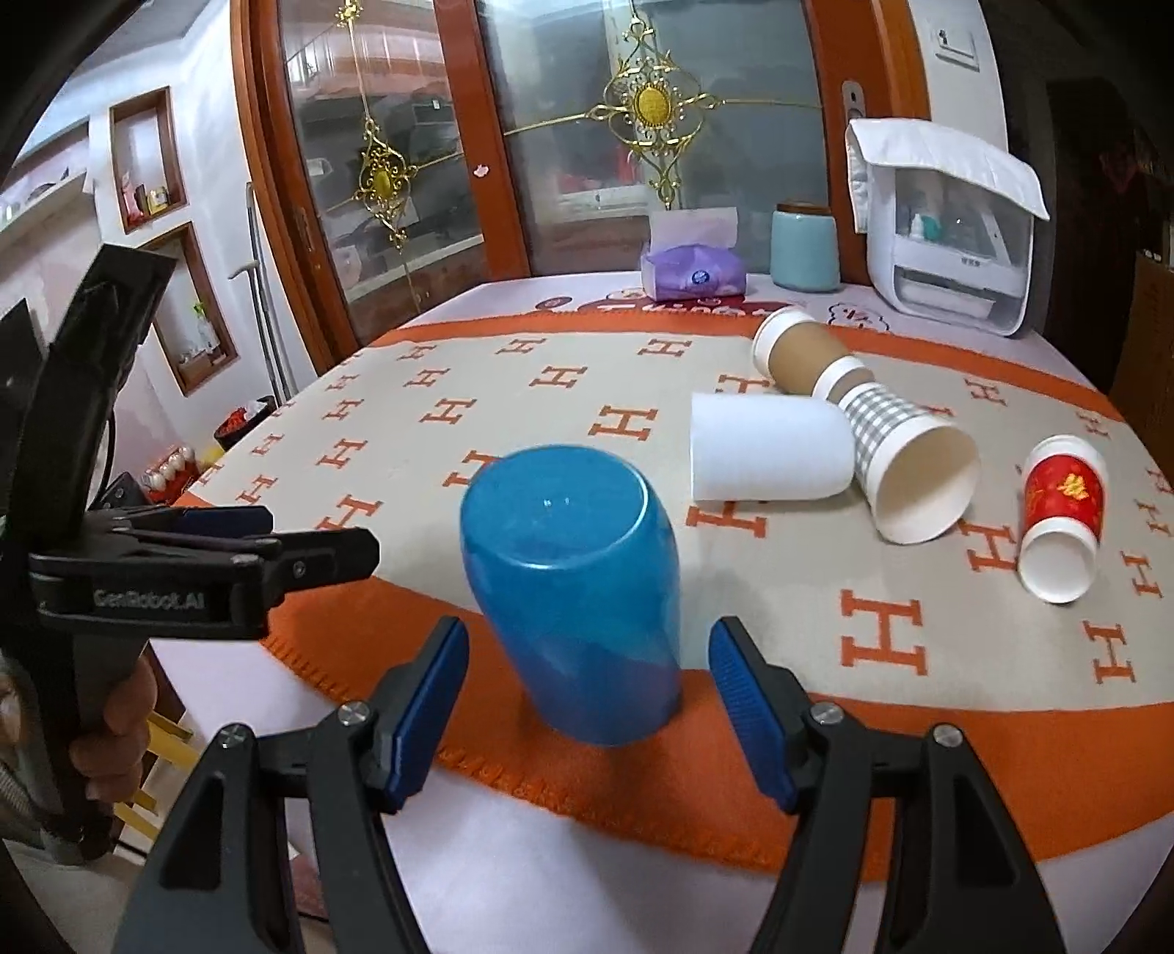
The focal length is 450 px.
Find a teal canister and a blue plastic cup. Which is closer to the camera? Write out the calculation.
Teal canister: pixel (805, 253), depth: about 51.8 cm
Blue plastic cup: pixel (569, 548), depth: about 10.6 cm
Compare the depths: 10.6 < 51.8
Closer: blue plastic cup
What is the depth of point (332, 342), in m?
1.203
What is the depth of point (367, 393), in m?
0.480
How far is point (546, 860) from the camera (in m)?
0.124
